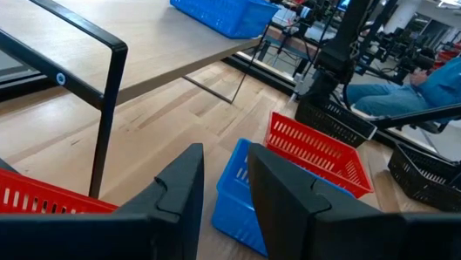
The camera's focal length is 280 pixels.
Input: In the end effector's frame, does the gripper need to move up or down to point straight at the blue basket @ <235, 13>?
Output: up
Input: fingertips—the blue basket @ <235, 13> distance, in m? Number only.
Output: 0.329
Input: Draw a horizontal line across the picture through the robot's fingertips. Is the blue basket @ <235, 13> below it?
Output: no
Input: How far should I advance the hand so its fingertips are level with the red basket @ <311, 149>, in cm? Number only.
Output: 32.7
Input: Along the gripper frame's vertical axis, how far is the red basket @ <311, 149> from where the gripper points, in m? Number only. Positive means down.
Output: 0.172
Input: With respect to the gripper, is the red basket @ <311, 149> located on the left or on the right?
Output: right
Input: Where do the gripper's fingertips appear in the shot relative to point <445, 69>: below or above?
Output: below
